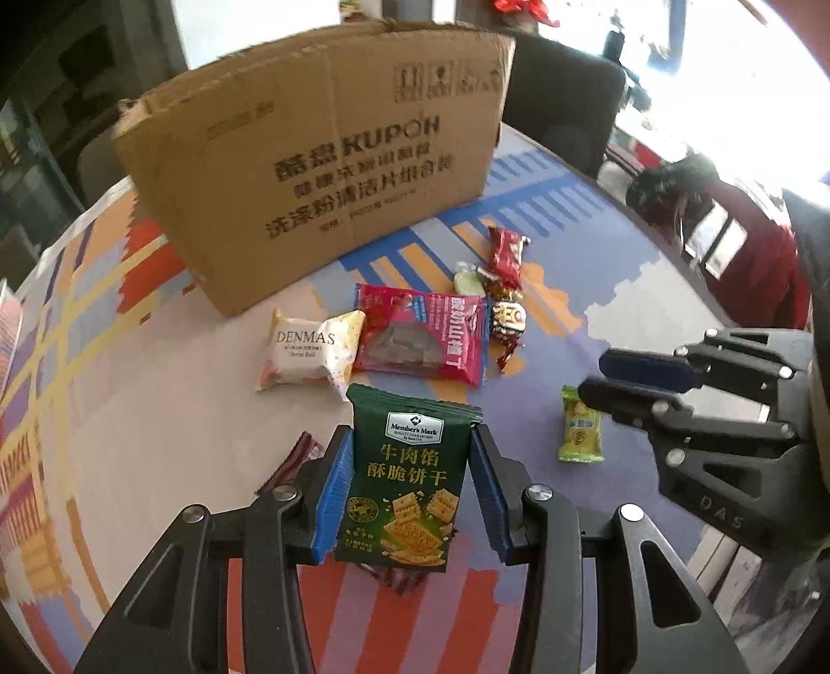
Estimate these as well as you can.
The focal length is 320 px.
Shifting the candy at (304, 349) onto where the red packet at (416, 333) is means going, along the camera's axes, 5.9 cm right, 0.9 cm up and 1.8 cm forward.
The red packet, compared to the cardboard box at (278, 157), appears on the right side in the image.
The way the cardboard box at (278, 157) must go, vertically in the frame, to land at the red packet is down.
